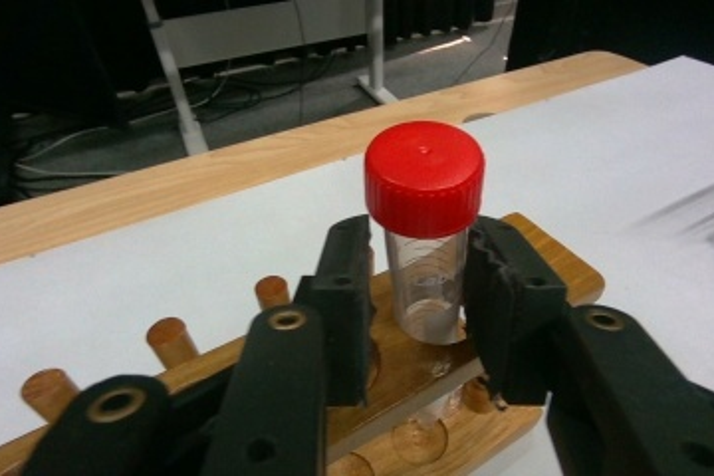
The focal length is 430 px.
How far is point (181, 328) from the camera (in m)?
0.119
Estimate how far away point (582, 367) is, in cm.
6.1
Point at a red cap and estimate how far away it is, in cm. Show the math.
Pixel: (423, 157)
Opposite edges: (424, 121), (424, 237)
Size in pixels = 237 - 121 = 116 px
Physical size ~ 1.9 cm
Distance from the camera = focal length * physical size / size in pixels = 430 * 1.9 / 116 = 7.0 cm
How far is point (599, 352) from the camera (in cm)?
6.0
